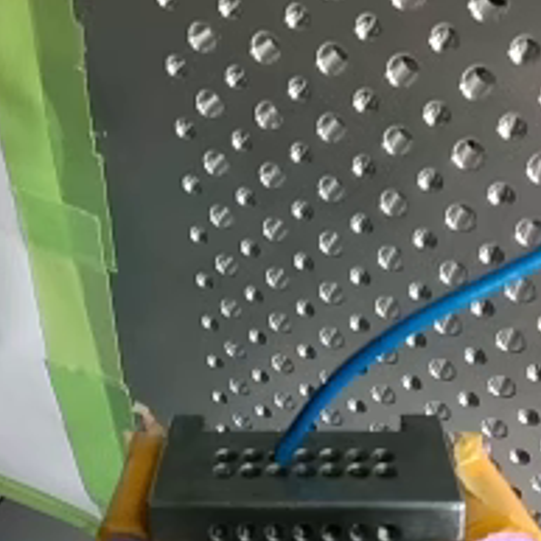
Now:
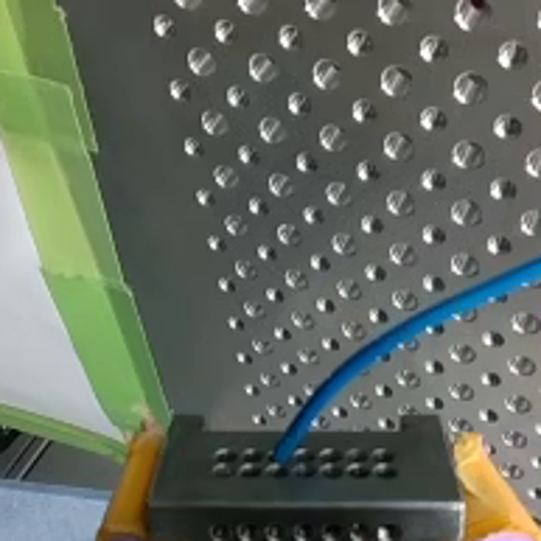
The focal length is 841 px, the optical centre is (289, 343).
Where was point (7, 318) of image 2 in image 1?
[3, 396]
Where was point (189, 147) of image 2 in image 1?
[201, 282]
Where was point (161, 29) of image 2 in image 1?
[189, 187]
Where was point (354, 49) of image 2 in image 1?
[359, 230]
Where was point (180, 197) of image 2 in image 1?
[187, 320]
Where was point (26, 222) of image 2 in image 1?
[38, 319]
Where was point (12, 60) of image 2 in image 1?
[48, 188]
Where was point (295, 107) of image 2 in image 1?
[301, 266]
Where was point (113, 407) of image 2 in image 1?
[95, 487]
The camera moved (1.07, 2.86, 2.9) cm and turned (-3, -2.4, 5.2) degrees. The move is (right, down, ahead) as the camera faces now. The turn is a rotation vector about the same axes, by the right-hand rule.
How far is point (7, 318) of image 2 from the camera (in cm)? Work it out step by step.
In image 1: (3, 396)
Lens distortion: small
Corrected for the turn = (3, 396) rotated by (3, 2.4, -5.2) degrees = (46, 375)
Disparity in y = 375 - 318 = 57 px
Pixels from centre = 375 - 343 = 32 px
Depth = (focal length * move down - pixels from centre * move ahead) / disparity = (841 * 2.86 - 32 * 2.9) / 57 = (2405.26 - 92.8) / 57 = 2312.46 / 57 = 40.6 cm
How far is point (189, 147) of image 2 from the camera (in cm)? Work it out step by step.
In image 1: (201, 282)
Lens distortion: small
Corrected for the turn = (201, 282) rotated by (3, 2.4, -5.2) degrees = (229, 245)
Disparity in y = 245 - 147 = 98 px
Pixels from centre = 245 - 343 = -98 px
Depth = (focal length * move down - pixels from centre * move ahead) / disparity = (841 * 2.86 - (-98) * 2.9) / 98 = (2405.26 - (-284.2)) / 98 = 2689.46 / 98 = 27.4 cm
